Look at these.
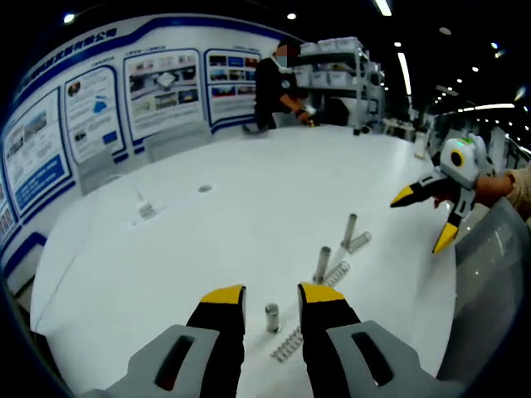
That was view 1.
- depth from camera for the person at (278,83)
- About 113.9 cm from the camera.
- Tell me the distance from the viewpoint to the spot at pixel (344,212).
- About 33.0 cm.
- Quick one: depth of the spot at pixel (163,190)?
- Looks like 47.1 cm.
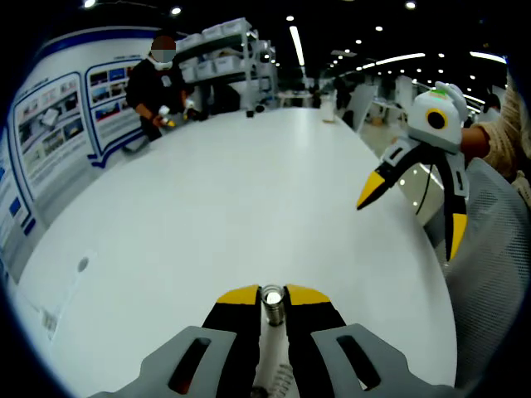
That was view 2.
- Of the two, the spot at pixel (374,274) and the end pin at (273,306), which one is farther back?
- The spot at pixel (374,274) lies farther out.
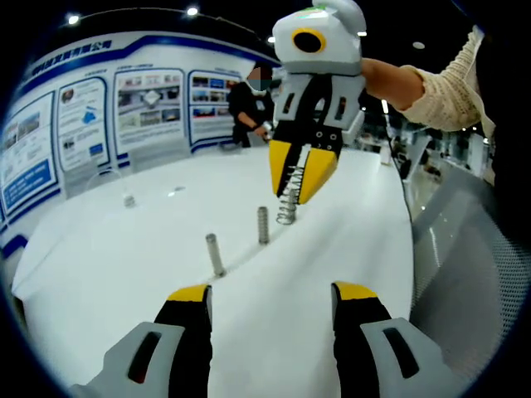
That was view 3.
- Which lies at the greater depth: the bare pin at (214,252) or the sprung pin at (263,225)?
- The sprung pin is the more distant one.
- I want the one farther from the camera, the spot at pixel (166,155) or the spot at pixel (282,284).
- The spot at pixel (166,155) lies farther out.
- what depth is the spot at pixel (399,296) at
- 14.4 cm, roughly.
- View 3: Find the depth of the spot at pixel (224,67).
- Roughly 202.2 cm.
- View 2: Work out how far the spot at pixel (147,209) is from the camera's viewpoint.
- I'd estimate 30.6 cm.
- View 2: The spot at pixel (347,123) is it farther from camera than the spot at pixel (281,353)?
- yes
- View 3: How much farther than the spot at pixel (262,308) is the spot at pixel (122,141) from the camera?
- It's 121.0 cm deeper.
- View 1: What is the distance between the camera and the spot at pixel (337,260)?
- Close to 23.2 cm.
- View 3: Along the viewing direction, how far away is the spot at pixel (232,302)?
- About 16.3 cm.
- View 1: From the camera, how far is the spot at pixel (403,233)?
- It's 25.7 cm away.
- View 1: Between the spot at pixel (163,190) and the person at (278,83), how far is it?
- Roughly 118.0 cm in a straight line.
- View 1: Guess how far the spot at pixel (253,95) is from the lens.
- The depth is 226.5 cm.
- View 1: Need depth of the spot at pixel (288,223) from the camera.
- It's about 31.3 cm away.
